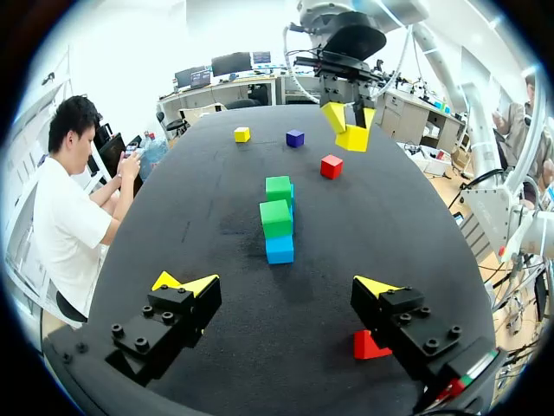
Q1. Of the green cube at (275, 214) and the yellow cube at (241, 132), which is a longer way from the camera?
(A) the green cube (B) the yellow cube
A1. (B) the yellow cube

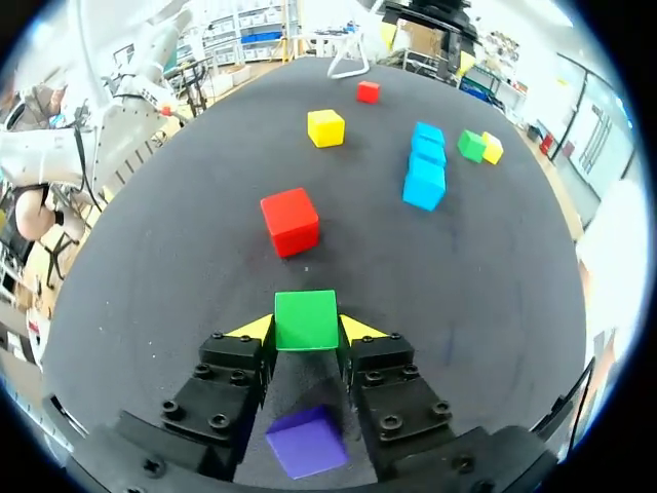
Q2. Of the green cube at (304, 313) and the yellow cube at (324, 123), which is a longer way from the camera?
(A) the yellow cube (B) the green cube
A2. (A) the yellow cube

